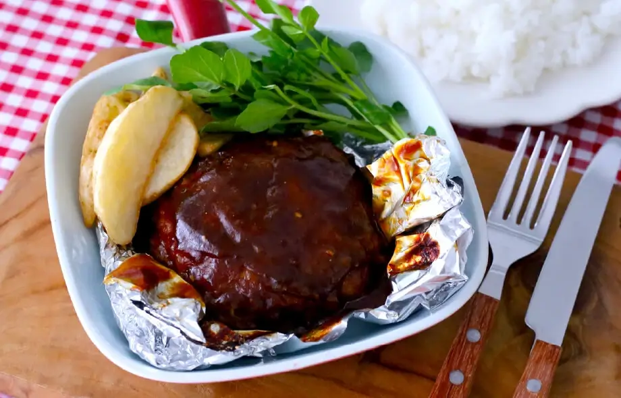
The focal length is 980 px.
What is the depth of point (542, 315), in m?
0.444
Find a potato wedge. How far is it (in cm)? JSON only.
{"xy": [131, 160], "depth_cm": 42.6}
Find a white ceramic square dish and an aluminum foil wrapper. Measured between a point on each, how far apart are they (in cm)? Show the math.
White ceramic square dish: at (86, 249), depth ≈ 43.5 cm
Aluminum foil wrapper: at (410, 267), depth ≈ 41.7 cm
Difference in the image plane ≈ 14.3 cm
Depth difference = 43.5 − 41.7 = 1.8 cm
Total distance = √(difference in the image plane² + depth difference²) = √(14.3² + 1.8²) = 14.4 cm
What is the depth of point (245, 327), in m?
0.414
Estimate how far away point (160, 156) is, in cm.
44.1
